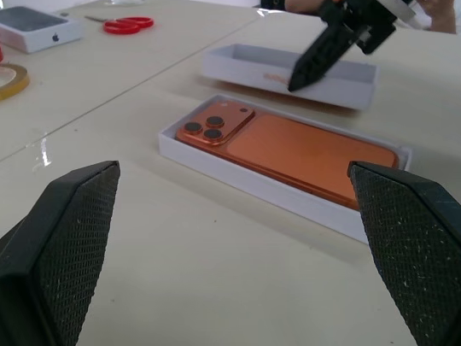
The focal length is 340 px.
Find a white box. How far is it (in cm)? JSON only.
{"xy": [257, 67], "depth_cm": 34.3}
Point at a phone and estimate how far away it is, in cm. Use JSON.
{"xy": [308, 157], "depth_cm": 24.2}
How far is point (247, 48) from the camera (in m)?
0.407
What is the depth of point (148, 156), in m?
0.276
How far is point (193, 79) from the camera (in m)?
0.401
